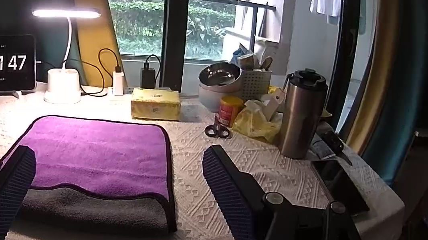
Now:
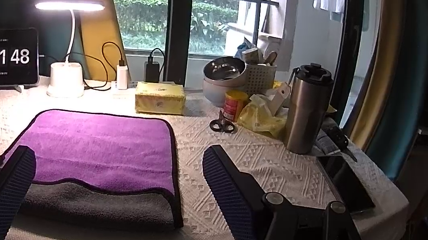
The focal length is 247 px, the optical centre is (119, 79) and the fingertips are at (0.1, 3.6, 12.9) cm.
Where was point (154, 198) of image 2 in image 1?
[149, 203]
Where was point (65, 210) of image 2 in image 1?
[61, 214]
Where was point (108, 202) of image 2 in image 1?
[103, 207]
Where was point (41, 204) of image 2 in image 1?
[38, 208]
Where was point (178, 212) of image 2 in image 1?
[172, 217]
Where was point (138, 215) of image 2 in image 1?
[133, 219]
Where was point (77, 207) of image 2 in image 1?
[74, 212]
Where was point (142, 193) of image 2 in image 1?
[137, 198]
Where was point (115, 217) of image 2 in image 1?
[110, 222]
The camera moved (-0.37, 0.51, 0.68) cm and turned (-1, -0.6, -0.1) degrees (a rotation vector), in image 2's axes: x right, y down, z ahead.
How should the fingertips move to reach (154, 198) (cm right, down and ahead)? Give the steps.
Same point in image 1: (149, 203)
Lens distortion: too large to triangulate
Depth by eye ≈ 29.9 cm
Right of the camera ≈ 4.7 cm
Down from the camera ≈ 16.0 cm
Offset = (right, down, depth) - fingertips = (4.7, 16.0, 29.9) - (0.1, 3.6, 12.9) = (4.6, 12.4, 17.0) cm
Between the fingers? no
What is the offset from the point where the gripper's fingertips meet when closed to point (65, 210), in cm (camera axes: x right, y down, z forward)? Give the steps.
Same point in image 1: (61, 214)
Lens distortion: too large to triangulate
Depth by eye ≈ 26.7 cm
Right of the camera ≈ -6.6 cm
Down from the camera ≈ 16.1 cm
Offset = (right, down, depth) - fingertips = (-6.6, 16.1, 26.7) - (0.1, 3.6, 12.9) = (-6.7, 12.5, 13.8) cm
Between the fingers? no
